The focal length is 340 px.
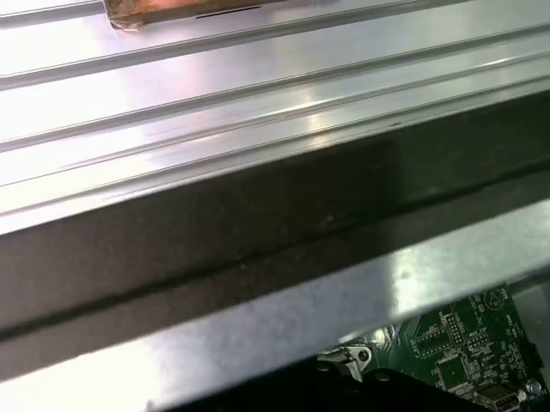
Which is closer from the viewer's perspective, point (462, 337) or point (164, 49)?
point (462, 337)

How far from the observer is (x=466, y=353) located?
0.186 metres

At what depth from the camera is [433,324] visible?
0.611 ft

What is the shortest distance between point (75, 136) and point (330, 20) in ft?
0.598

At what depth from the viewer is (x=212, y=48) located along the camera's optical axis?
0.219 meters

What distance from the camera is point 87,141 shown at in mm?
200

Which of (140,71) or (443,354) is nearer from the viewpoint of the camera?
(443,354)

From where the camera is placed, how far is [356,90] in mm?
229

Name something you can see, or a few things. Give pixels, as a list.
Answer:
- case wall (259, 223)

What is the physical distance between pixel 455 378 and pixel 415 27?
0.230m

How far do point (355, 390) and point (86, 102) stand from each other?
0.207m

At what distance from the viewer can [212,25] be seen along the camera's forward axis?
221 millimetres

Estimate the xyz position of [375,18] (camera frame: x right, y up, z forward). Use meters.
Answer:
(0.072, 0.135, 0.239)

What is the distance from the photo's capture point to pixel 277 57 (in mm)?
224

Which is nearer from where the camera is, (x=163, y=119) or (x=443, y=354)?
(x=443, y=354)

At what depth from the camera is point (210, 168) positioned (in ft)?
0.681

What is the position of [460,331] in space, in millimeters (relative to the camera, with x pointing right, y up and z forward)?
(104, -68, 188)

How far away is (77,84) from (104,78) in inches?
0.62
